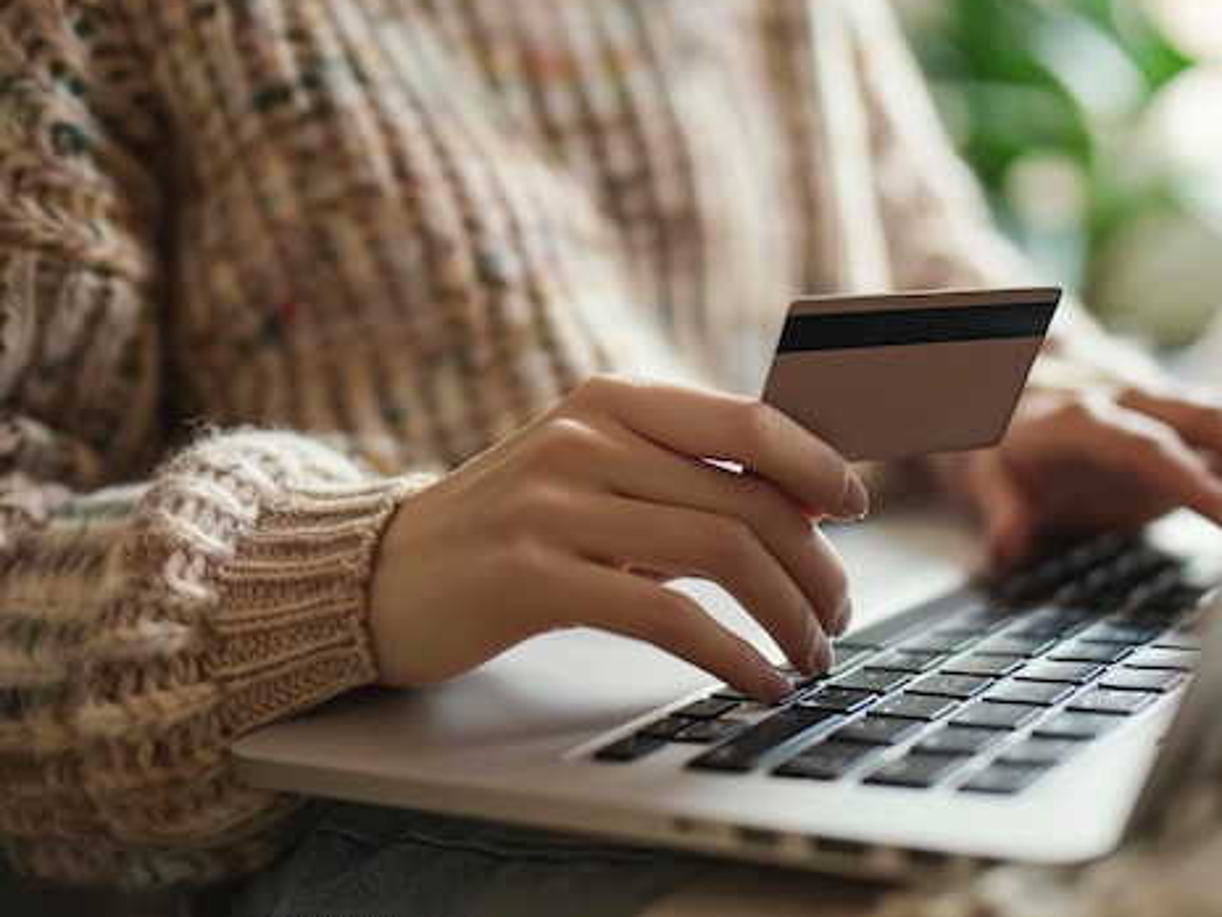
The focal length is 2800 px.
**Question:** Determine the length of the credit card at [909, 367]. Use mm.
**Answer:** ~83 millimeters

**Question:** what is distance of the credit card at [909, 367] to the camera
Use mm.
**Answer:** ~820 millimeters

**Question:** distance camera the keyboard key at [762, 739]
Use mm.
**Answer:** ~798 millimeters

